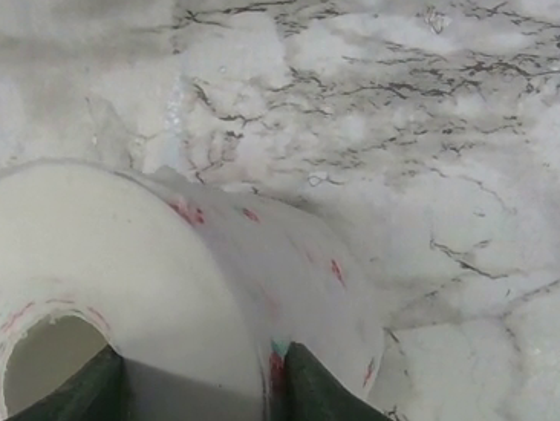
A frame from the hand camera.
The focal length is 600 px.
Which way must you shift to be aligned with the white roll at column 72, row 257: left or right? Left
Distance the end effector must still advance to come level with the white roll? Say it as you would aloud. One centimetre
